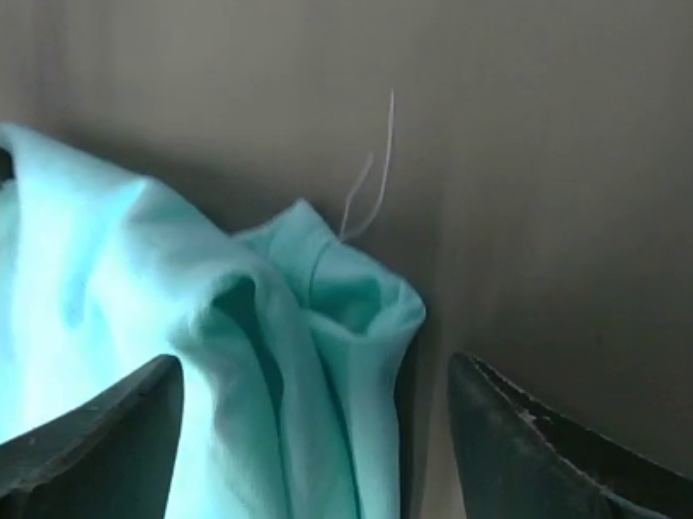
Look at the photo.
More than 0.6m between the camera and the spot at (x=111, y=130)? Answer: no
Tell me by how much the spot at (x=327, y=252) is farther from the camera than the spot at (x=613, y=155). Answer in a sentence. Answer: Behind the spot at (x=613, y=155), at a greater camera distance, sits the spot at (x=327, y=252), by 0.040m.
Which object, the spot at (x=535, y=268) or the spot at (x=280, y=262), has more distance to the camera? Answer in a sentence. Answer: Comparing how far the spot at (x=535, y=268) and the spot at (x=280, y=262) are from the camera, the farther is the spot at (x=280, y=262).
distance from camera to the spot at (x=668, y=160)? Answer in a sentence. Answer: In this image, the depth of the spot at (x=668, y=160) is roughly 0.118m.
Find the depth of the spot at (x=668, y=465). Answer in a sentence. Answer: The range from the camera to the spot at (x=668, y=465) is 0.120m.
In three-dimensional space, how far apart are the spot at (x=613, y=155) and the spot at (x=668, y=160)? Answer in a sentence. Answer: The direct distance between the spot at (x=613, y=155) and the spot at (x=668, y=160) works out to 0.010m.
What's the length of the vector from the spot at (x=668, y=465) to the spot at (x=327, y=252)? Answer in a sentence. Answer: Going straight from the spot at (x=668, y=465) to the spot at (x=327, y=252) covers 0.086m.
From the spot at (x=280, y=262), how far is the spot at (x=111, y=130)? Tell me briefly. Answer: Straight-line distance, the spot at (x=280, y=262) to the spot at (x=111, y=130): 0.130m.
